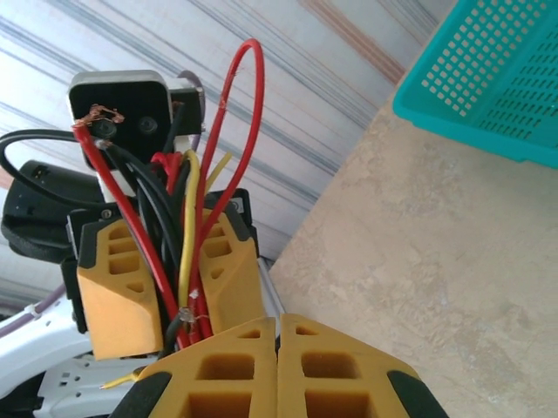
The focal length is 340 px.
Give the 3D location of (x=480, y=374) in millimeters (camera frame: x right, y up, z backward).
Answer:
(197, -162, -328)

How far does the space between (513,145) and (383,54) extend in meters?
0.45

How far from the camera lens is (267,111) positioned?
2.118 feet

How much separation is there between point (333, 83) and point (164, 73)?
31.0cm

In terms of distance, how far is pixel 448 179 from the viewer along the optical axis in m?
0.45

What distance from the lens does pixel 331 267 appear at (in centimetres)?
56.6

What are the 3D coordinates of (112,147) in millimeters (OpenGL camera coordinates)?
(-53, 19, -111)

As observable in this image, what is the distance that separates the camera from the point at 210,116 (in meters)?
0.62

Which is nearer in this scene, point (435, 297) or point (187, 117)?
point (187, 117)

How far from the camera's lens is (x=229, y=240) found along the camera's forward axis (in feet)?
0.46

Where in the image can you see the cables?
(186, 218)

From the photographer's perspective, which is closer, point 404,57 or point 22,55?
point 22,55

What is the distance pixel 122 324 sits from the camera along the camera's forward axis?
112 millimetres

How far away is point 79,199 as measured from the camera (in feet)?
0.75

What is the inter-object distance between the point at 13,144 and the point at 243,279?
1.996 ft

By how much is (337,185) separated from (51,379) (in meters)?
0.51

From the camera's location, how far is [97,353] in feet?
0.41

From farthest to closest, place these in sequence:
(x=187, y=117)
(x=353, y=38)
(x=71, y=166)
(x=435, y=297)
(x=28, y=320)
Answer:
(x=353, y=38) > (x=71, y=166) > (x=435, y=297) > (x=28, y=320) > (x=187, y=117)
